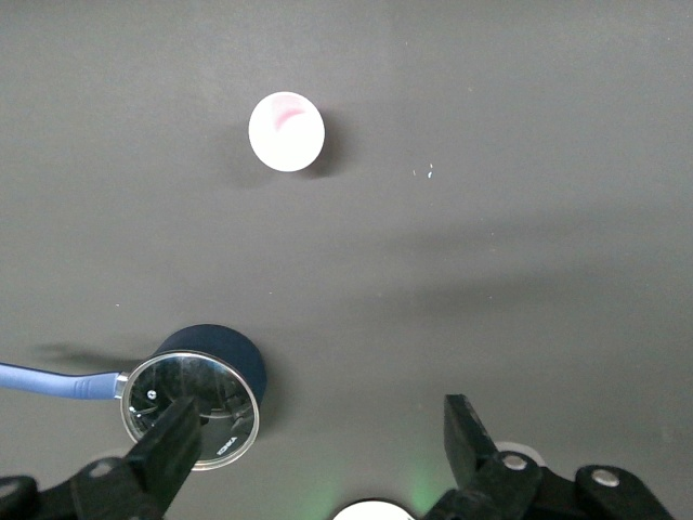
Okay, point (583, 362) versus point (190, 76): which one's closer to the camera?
Point (190, 76).

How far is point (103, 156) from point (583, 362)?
68.9 cm.

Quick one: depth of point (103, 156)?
50.7 cm.

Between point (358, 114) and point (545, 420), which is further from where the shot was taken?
Point (545, 420).

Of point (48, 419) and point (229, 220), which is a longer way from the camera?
Point (48, 419).

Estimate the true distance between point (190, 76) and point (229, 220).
17.1 cm.

